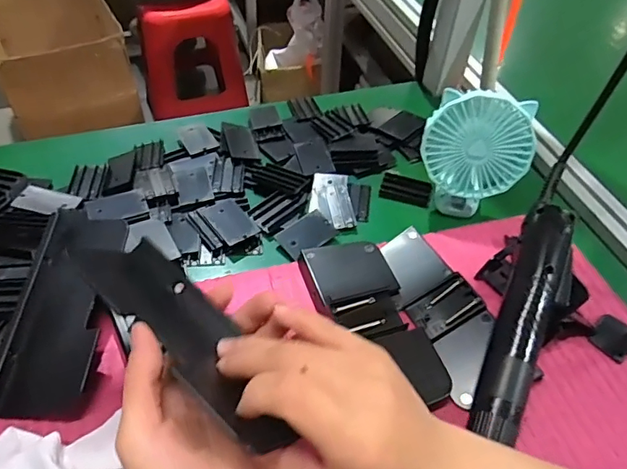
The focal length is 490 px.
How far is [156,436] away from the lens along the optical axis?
242mm

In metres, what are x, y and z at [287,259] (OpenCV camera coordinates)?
(-0.025, 0.024, 0.473)

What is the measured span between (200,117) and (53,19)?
1.48m

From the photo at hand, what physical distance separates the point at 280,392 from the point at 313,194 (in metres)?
0.32

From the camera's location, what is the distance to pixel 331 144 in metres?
0.58

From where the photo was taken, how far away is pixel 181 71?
2029mm

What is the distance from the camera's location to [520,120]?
1.452 feet

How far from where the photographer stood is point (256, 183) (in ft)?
1.76

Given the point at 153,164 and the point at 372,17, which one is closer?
the point at 153,164

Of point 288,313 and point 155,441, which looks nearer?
point 155,441

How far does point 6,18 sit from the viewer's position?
1627 millimetres

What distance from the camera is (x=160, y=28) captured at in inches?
61.35

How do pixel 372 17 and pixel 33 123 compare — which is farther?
pixel 33 123

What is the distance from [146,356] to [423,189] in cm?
37.6

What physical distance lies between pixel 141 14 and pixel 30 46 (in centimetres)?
47.2

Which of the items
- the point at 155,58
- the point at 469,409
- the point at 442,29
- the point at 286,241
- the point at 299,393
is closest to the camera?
the point at 299,393

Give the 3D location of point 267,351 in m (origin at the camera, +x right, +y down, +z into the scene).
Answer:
(-0.023, 0.060, 0.251)

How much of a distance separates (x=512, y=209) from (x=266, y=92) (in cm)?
146.0

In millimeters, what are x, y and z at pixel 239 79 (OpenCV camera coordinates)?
(-272, -566, 1782)

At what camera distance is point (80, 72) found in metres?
1.37

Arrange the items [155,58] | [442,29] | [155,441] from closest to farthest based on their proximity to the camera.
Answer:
[155,441]
[442,29]
[155,58]

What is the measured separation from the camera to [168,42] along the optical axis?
158.4 centimetres

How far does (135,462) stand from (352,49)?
6.808 ft
